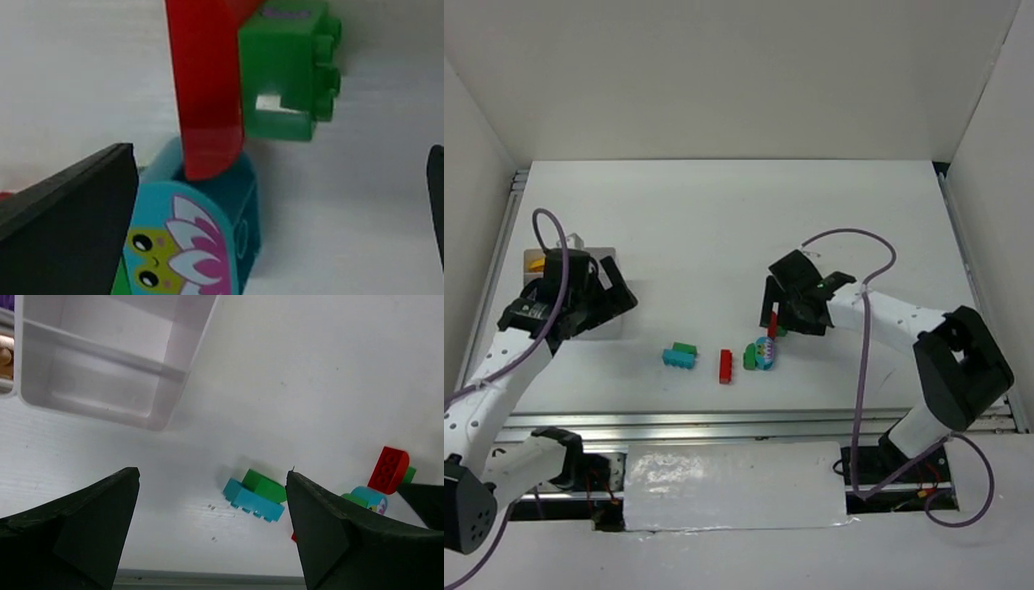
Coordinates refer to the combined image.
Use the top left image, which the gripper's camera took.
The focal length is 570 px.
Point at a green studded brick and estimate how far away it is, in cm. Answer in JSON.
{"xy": [290, 70], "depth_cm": 14.7}
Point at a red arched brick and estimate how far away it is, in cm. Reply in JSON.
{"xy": [205, 55], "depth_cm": 14.9}
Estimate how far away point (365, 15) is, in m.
0.169
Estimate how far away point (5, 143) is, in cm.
21.6
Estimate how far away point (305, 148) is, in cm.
19.2
